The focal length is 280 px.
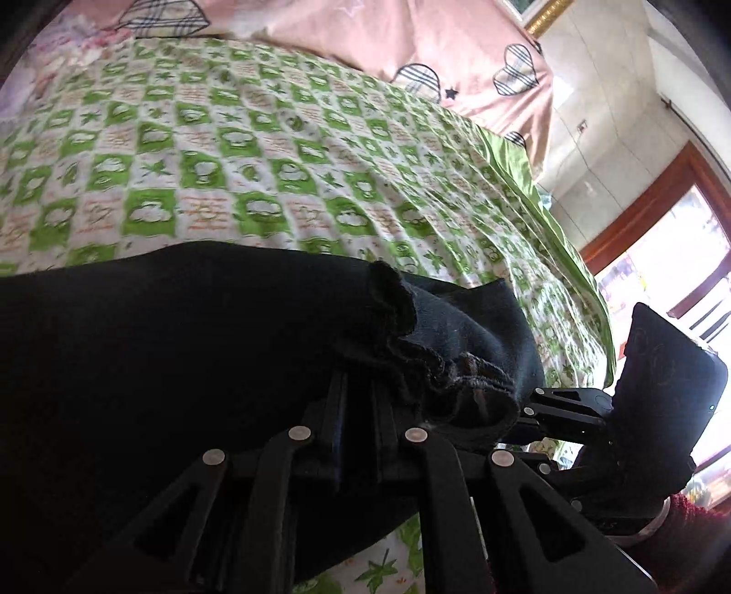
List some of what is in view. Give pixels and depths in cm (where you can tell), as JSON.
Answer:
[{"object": "green-and-white checked quilt", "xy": [273, 152], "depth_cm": 22.2}, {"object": "wood-framed window", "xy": [648, 214]}, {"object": "dark navy fleece pants", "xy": [182, 347], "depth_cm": 9.7}]

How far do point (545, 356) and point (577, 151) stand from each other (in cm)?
177.0

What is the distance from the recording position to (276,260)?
0.13m

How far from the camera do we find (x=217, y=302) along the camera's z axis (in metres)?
0.11

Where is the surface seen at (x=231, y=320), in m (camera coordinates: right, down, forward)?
(-0.054, 0.006, 0.111)

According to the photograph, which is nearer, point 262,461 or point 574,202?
point 262,461

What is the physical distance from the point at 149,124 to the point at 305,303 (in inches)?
9.13

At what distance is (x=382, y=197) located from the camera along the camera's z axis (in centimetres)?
28.1

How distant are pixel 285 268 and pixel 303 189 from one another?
125mm

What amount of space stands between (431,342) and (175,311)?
114 millimetres

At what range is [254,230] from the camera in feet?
0.58

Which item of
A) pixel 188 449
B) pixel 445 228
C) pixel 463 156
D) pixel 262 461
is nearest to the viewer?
pixel 262 461

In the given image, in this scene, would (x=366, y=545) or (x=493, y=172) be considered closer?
(x=366, y=545)

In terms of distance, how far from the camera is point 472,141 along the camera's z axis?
561 millimetres

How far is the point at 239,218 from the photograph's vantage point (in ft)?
0.57

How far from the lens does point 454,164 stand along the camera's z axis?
446mm

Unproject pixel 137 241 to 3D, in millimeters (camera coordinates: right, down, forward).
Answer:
(-132, -39, 126)

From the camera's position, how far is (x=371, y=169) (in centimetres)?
28.7
